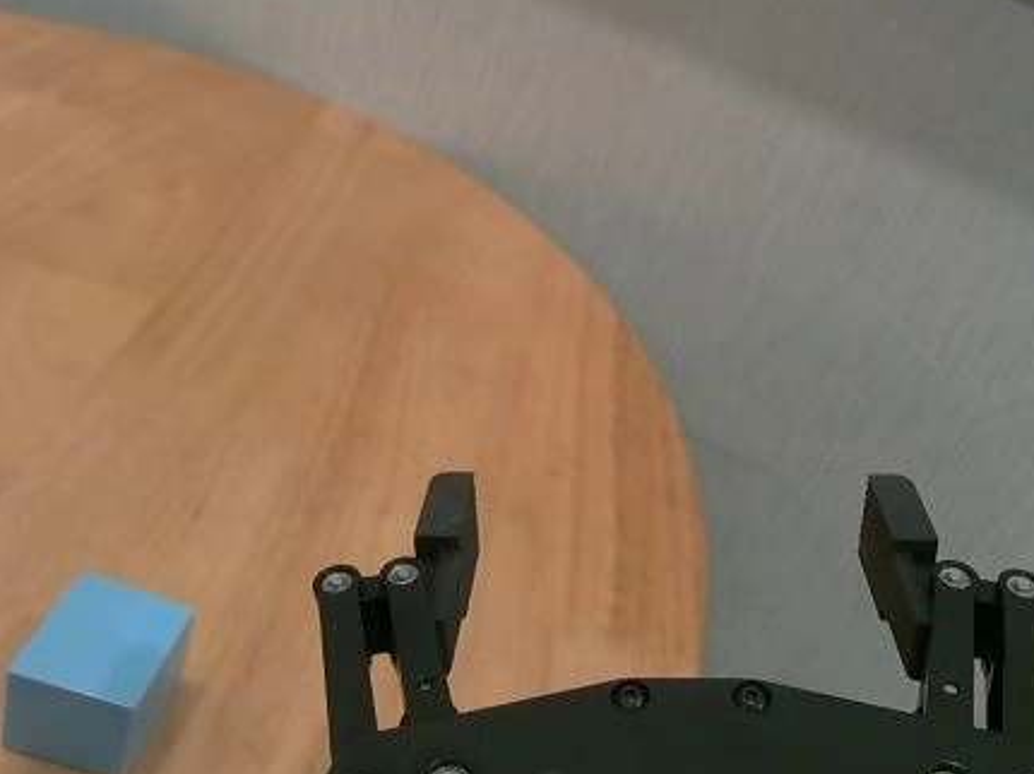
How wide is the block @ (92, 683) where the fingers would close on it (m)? 0.037 m
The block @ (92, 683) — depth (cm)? 21.8 cm
